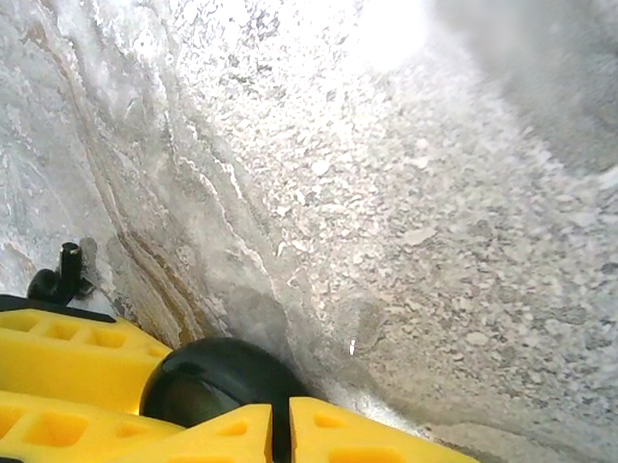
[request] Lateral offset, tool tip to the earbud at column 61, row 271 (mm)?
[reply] Should be 73 mm to the left.
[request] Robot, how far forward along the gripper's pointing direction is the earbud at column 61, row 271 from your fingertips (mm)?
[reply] Around 68 mm forward.
